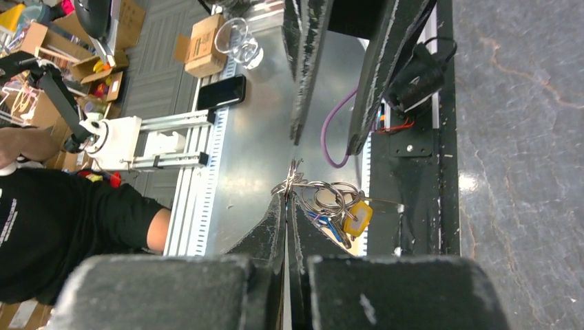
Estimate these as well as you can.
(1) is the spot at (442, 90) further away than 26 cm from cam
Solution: yes
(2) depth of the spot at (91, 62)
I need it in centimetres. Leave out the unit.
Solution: 246.5
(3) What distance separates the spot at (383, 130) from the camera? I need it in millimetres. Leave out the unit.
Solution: 540
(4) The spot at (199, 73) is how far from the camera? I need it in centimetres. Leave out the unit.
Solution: 78.6
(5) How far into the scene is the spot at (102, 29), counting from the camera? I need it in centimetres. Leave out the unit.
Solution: 42.0
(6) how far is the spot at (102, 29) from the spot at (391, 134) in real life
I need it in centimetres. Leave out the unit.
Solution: 48.3
